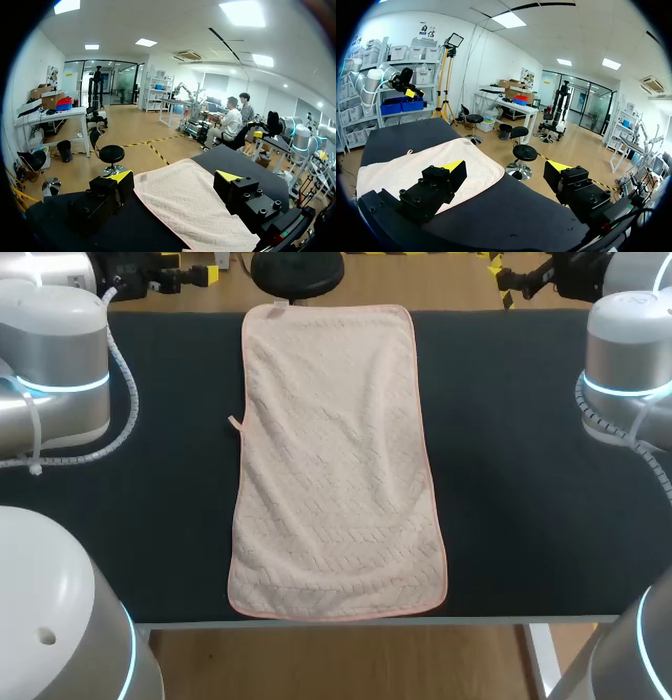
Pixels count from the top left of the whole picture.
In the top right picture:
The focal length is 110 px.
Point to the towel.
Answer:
(404, 168)

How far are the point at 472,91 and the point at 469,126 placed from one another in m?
0.93

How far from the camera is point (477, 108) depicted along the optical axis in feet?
9.74

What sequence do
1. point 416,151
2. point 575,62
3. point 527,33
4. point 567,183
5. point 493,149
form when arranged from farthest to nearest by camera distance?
point 575,62, point 527,33, point 493,149, point 416,151, point 567,183

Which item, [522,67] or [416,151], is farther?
[522,67]

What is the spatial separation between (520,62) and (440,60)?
119.83 inches

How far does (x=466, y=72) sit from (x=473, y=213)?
2.71 meters

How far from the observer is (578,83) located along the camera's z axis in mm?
4179

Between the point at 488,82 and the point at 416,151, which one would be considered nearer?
the point at 416,151

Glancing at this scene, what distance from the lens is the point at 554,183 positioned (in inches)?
3.13

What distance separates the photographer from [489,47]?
8.040 feet

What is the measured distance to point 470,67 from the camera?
2338 millimetres

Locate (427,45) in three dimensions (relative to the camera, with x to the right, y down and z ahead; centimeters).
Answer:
(-138.5, -138.7, 118.5)

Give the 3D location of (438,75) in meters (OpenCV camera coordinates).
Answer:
(-1.198, -0.866, 1.552)

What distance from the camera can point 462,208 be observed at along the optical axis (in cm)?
23.6

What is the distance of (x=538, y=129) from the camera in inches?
118.81

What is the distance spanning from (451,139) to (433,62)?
1.61 meters

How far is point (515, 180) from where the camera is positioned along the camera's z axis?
392 millimetres
